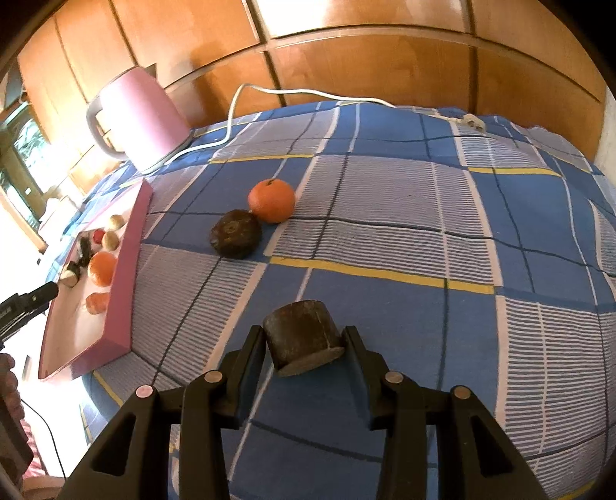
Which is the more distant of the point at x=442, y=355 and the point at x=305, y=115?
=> the point at x=305, y=115
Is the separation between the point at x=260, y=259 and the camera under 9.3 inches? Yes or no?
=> yes
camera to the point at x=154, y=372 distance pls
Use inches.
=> ~5.3 inches
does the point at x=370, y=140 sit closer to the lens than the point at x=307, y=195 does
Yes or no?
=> no
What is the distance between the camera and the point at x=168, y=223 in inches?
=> ~9.6 inches
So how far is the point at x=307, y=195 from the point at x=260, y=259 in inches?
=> ~3.2 inches
